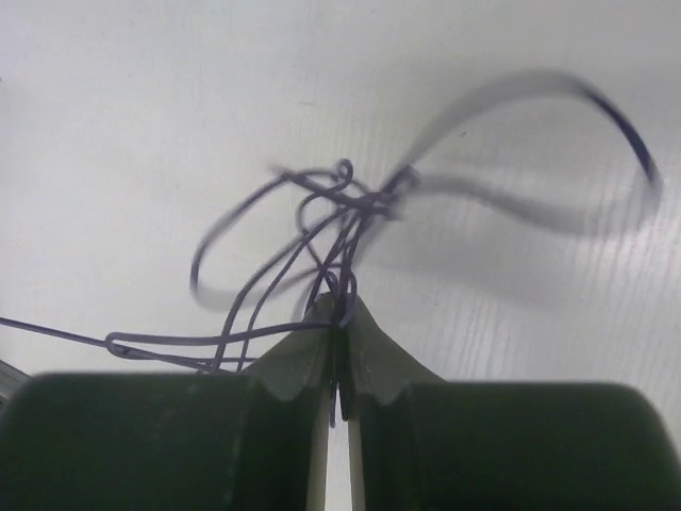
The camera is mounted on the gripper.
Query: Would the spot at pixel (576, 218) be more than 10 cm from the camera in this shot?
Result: yes
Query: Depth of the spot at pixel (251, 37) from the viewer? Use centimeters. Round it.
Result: about 23 cm
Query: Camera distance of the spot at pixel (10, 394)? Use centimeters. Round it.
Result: about 3 cm
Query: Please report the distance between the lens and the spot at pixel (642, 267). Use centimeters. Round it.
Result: about 17 cm
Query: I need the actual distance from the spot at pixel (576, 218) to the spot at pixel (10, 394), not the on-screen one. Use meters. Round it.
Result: about 0.19 m
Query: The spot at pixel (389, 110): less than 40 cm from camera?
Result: yes
